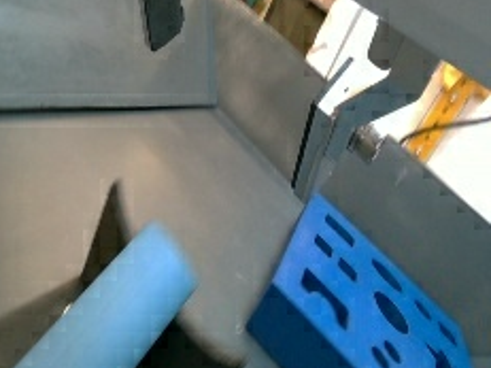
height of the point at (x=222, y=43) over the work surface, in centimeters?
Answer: 8.0 centimetres
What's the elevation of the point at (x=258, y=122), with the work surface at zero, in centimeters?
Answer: 3.3 centimetres
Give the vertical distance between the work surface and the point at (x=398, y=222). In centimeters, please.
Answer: 7.2 centimetres
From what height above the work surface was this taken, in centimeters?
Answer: 20.6 centimetres
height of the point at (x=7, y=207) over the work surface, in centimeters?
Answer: 0.0 centimetres
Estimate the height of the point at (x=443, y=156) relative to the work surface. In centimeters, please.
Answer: 16.4 centimetres
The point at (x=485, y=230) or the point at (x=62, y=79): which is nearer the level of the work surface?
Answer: the point at (x=62, y=79)
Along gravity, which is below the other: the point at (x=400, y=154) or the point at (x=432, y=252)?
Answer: the point at (x=432, y=252)
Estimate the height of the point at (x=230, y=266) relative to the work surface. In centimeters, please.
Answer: 0.0 centimetres
